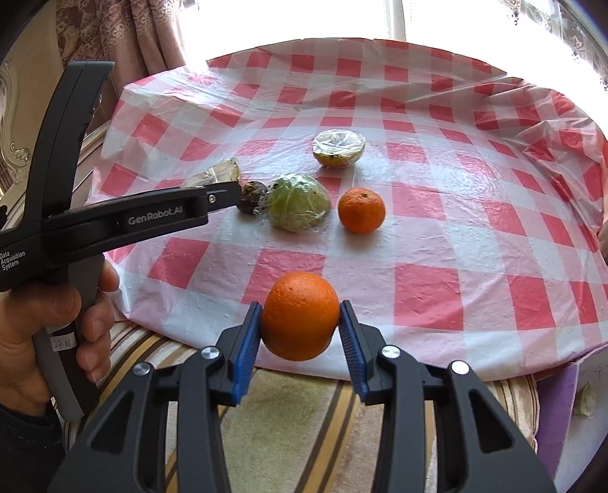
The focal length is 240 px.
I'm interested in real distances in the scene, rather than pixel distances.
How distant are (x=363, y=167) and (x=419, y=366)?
0.828ft

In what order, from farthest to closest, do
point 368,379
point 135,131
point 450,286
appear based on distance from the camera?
point 135,131
point 450,286
point 368,379

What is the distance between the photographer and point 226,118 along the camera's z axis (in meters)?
0.402

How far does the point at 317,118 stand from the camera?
40.9 centimetres

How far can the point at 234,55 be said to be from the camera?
0.455 metres

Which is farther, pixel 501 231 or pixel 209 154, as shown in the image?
pixel 209 154

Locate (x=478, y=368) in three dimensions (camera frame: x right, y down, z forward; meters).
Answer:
(0.120, 0.083, 0.113)

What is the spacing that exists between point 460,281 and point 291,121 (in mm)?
392

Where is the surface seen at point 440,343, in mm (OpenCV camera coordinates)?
(93, 66, 133)

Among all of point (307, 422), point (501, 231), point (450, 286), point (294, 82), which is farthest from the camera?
point (294, 82)

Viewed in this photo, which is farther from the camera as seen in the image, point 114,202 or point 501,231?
point 501,231

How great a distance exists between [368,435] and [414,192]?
0.755 ft

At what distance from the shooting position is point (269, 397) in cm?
11.9

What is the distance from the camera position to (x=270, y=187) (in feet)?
0.691

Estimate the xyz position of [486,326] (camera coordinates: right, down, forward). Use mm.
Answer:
(138, 60, 132)

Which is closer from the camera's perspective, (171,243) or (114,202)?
(114,202)

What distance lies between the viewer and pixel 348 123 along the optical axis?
0.376 m

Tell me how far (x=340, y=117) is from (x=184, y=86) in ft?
1.116

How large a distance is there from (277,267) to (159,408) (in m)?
0.145

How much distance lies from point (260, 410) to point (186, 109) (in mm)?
477

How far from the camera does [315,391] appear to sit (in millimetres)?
123

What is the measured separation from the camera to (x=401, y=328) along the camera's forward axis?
0.145m

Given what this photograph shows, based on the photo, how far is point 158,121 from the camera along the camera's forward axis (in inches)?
12.96
